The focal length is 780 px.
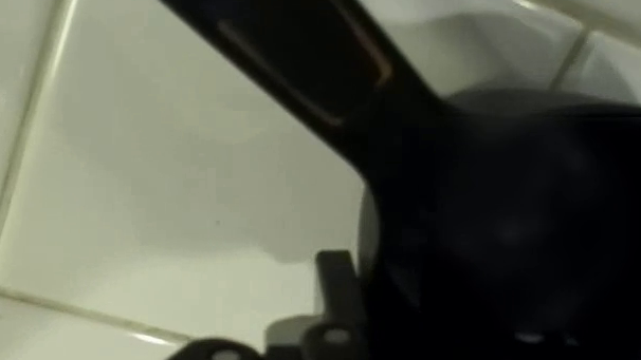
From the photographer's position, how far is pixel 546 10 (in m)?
0.180

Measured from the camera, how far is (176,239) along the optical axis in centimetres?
18.9

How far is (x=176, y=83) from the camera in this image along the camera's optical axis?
17.2 centimetres

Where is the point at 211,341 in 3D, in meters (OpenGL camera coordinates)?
(-0.018, -0.026, -0.122)

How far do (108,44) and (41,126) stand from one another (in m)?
0.025

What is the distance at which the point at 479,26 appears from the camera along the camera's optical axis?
17.9cm

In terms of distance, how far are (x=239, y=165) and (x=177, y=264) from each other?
0.102ft

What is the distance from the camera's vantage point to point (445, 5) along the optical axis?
175 millimetres

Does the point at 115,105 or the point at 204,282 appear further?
the point at 204,282

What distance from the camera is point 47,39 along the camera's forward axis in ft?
0.532

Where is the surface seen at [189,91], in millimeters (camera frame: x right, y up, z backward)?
(-29, 20, -173)

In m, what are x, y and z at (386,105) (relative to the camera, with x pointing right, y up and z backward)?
(0.009, 0.010, -0.109)

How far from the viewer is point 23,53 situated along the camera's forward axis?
0.533ft

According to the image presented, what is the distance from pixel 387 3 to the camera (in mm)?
173

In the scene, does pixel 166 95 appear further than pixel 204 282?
No

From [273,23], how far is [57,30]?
0.259 ft

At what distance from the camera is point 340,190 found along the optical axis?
0.626 ft

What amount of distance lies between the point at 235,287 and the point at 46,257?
48 millimetres

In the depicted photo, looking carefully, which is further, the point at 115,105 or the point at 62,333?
the point at 62,333

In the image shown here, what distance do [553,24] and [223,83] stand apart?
0.076m
